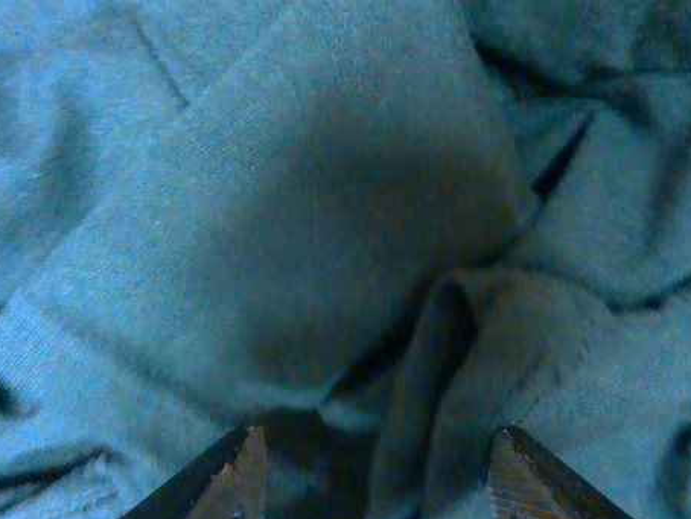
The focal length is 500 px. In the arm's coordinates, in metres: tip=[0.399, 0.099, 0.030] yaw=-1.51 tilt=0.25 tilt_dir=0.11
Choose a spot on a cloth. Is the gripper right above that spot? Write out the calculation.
Cloth: at (388, 227)
Where the gripper would land: (375, 433)
Offset right in the image ≈ 0.003 m
Offset up in the image ≈ 0.043 m
Image right, in the arm's axes = (cos(yaw), sin(yaw)) = (cos(-1.51), sin(-1.51)) = (0.061, -0.998)
Image up, in the arm's axes = (-sin(yaw), cos(yaw)) = (0.998, 0.061)
Move = offset right × image right + offset up × image up = 0.003 × (0.061, -0.998) + 0.043 × (0.998, 0.061) = (0.043, 0.000) m
Target = tip + move = (0.399, 0.099) + (0.043, 0.000) = (0.442, 0.099) m
Distance to move = √(0.043² + 0.000²) = 0.043 m
Lined up (within 0.02 m)? 0.043 ≥ 0.02, so no
